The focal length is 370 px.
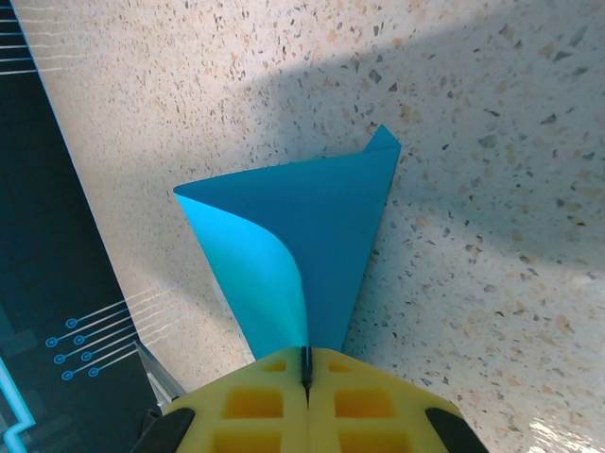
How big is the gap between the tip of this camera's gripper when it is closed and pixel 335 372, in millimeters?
18

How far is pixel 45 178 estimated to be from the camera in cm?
63.1

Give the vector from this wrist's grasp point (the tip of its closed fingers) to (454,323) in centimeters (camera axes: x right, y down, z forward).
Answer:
(4.9, -0.3, 3.1)

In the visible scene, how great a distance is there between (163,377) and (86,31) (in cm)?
53.7

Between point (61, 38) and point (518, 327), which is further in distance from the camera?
point (61, 38)

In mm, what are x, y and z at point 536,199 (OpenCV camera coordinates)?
(58, -8, 91)

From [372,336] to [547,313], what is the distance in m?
0.07

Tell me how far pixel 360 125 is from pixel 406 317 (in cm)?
7.3

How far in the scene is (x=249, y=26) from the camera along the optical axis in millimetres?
151

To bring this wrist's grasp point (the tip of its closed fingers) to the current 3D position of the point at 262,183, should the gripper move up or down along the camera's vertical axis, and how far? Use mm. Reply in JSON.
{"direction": "up", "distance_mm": 50}

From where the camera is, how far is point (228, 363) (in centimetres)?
32.7

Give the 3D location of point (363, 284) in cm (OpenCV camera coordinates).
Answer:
(2.4, 2.2, 15.2)

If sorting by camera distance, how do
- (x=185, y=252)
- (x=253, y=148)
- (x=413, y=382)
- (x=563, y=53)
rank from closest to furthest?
1. (x=563, y=53)
2. (x=413, y=382)
3. (x=253, y=148)
4. (x=185, y=252)

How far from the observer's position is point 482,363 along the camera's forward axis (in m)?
0.12

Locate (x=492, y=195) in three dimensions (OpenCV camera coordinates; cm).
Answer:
(5.1, -0.9, 9.9)

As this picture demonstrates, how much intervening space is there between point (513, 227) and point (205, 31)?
0.526 ft

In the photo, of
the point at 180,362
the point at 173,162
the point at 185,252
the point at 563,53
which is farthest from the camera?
the point at 180,362

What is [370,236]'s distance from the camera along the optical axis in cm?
13.0

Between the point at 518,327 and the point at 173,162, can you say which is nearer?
the point at 518,327

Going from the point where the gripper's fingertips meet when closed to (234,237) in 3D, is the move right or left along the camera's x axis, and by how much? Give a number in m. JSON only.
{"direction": "left", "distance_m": 0.025}

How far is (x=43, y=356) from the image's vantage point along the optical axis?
0.66 metres

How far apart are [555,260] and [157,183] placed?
0.29m

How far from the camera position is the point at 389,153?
0.12 m

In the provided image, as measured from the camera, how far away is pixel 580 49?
75 millimetres

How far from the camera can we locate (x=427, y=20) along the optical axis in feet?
0.32

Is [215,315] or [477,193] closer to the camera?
[477,193]

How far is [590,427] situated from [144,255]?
16.66 inches
